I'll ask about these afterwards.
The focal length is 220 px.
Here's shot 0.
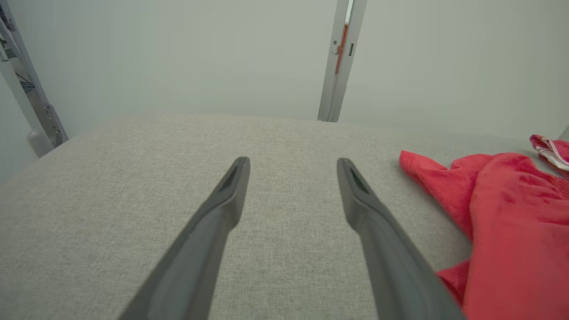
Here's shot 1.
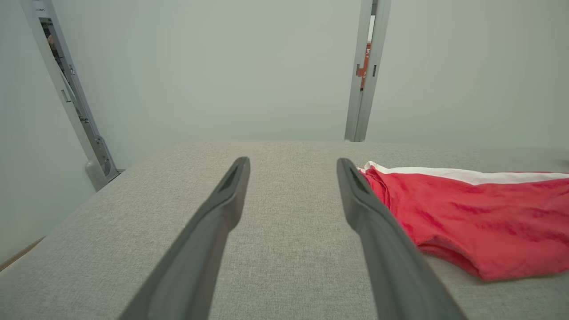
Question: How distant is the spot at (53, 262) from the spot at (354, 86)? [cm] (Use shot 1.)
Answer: 77.4

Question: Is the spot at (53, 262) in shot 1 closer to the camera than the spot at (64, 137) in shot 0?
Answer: yep

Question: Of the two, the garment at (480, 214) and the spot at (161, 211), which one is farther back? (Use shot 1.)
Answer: spot at (161, 211)

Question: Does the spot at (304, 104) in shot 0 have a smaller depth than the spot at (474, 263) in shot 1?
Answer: nope

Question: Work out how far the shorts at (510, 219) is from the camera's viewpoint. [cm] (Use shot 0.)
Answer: 19.9

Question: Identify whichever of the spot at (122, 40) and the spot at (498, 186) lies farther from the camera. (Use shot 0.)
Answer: spot at (122, 40)

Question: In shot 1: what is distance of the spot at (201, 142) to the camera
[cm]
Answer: 50.2

